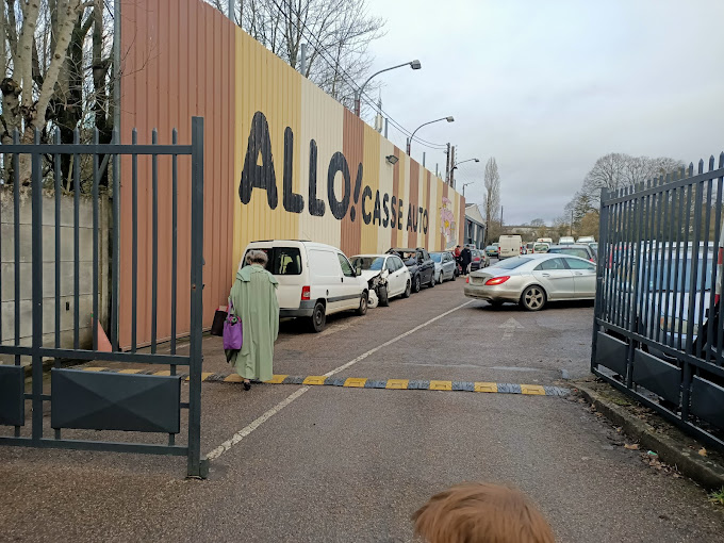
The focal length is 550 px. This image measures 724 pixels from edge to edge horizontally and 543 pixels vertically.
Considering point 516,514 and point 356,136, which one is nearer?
point 516,514

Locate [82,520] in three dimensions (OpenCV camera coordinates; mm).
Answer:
(-1677, 1492, 3293)

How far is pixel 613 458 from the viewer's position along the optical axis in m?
4.41

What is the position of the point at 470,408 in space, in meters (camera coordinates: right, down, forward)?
(1.14, 1.44, 5.79)

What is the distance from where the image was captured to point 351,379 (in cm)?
700

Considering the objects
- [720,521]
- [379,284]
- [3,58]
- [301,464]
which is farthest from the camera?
[379,284]

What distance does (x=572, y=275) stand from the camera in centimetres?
1458

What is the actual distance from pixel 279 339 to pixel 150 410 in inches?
259

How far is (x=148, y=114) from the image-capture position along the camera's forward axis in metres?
9.23

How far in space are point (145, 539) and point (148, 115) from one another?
306 inches

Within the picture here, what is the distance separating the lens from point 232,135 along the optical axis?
11867 millimetres

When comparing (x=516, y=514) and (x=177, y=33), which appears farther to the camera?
(x=177, y=33)

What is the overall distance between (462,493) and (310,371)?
6419 mm

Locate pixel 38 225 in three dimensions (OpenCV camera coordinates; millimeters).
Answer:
(-2358, -338, 4004)

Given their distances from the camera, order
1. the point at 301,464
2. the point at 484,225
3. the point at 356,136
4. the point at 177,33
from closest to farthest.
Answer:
the point at 301,464 < the point at 177,33 < the point at 356,136 < the point at 484,225

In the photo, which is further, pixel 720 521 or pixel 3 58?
pixel 3 58

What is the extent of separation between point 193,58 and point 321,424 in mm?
8183

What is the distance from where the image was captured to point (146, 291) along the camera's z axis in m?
9.05

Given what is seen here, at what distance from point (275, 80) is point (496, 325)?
8.12m

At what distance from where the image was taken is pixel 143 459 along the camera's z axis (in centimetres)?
430

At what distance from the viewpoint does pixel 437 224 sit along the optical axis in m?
37.8

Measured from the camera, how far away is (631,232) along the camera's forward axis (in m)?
5.67

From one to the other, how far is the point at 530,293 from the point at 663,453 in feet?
33.9
